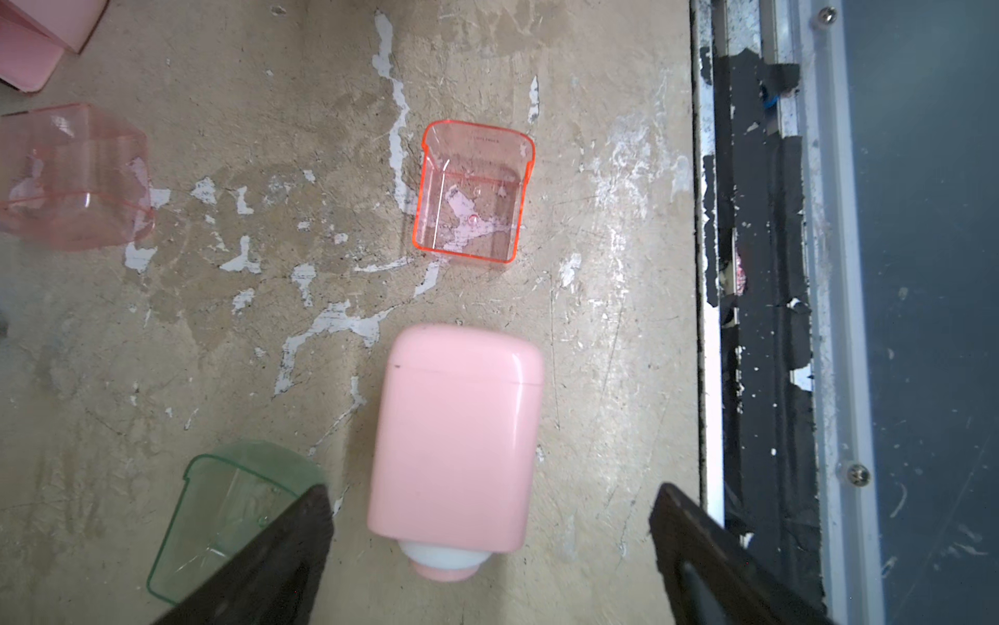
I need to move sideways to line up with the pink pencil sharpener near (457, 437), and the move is 1.2 cm left.
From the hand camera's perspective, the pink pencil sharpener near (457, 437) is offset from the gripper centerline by 0.5 cm up.
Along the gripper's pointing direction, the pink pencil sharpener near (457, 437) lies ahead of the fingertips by 1.8 cm.
